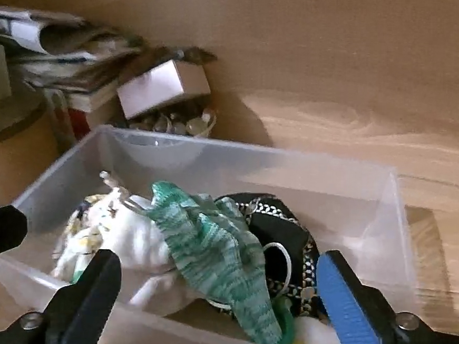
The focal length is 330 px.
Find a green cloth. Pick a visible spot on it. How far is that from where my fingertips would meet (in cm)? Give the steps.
Where the fingertips would meet: at (220, 262), depth: about 12.9 cm
Green cloth: at (215, 252), depth: about 15.4 cm
Forward = object depth - fingertip depth = 15.4 - 12.9 = 2.5 cm
Right of the fingertips: about -0.2 cm
Down from the fingertips: about 0.2 cm
Distance = sqrt(forward^2 + right^2 + down^2) = sqrt(2.5^2 + (-0.2)^2 + 0.2^2) = 2.5 cm
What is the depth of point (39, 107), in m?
0.24
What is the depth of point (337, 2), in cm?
25.5
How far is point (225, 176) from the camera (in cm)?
26.5
